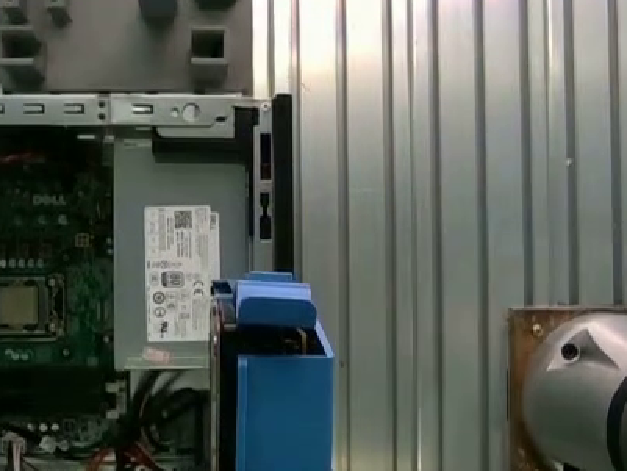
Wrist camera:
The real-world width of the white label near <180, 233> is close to 1.6 inches.
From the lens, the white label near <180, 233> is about 14.0 inches away.
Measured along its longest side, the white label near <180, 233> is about 3.0 inches.
